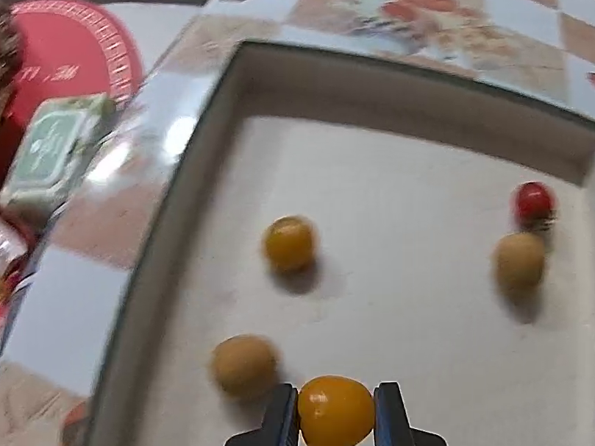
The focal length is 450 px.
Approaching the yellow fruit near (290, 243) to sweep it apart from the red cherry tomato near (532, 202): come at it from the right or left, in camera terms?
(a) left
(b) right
b
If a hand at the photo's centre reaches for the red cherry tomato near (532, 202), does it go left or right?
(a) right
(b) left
a
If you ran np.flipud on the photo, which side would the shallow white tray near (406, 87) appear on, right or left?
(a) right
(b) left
a
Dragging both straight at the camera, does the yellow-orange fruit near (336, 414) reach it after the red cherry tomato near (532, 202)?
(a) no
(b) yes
a
